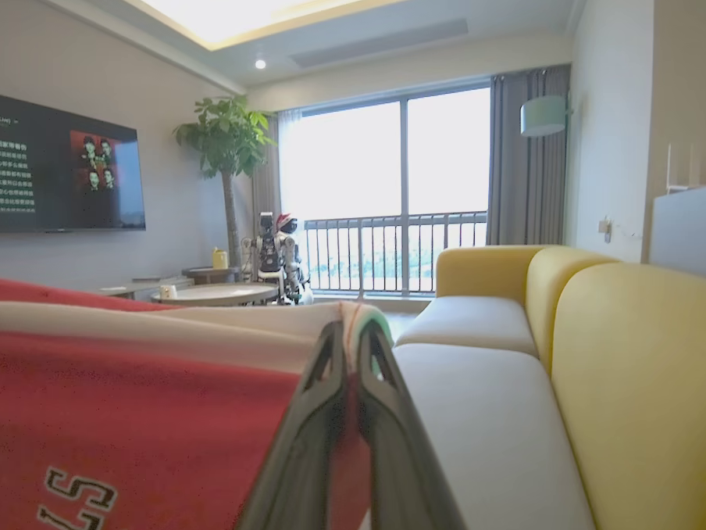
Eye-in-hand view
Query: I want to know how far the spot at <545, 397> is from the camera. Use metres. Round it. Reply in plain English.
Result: Around 1.0 metres.
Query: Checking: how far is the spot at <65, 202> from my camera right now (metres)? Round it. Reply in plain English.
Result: The camera is 2.3 metres from the spot at <65, 202>.
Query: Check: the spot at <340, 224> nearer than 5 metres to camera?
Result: yes
